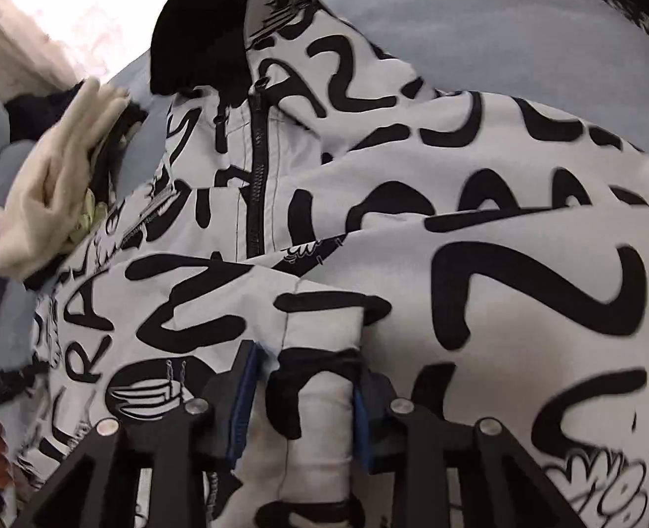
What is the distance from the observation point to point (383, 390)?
0.089 metres

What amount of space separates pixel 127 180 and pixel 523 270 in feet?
1.305

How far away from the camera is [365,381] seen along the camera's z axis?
9.4 cm

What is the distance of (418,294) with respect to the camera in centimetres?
12.3

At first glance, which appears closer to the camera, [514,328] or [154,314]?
[514,328]

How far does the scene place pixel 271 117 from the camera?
20.2cm

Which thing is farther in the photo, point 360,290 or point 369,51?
point 369,51

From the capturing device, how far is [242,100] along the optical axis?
223 millimetres

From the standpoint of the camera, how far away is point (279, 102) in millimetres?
195

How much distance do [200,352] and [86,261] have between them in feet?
0.702

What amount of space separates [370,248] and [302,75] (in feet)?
0.510

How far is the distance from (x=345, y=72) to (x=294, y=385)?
0.732ft

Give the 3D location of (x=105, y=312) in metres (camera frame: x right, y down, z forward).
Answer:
(-0.171, 0.038, 0.188)

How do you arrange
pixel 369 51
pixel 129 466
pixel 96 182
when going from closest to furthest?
pixel 129 466 < pixel 369 51 < pixel 96 182

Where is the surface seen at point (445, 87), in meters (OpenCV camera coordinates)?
(0.091, -0.128, 0.181)

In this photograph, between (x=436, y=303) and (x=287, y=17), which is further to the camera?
(x=287, y=17)

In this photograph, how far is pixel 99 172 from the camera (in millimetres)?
301

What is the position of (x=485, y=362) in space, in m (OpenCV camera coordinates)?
(0.064, 0.038, 0.102)

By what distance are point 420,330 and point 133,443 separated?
0.110 meters

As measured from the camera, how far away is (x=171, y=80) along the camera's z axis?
281 mm

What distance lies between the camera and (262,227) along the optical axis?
0.581ft

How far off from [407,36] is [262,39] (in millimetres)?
140

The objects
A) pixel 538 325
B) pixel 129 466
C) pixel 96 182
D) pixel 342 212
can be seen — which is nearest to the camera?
pixel 129 466
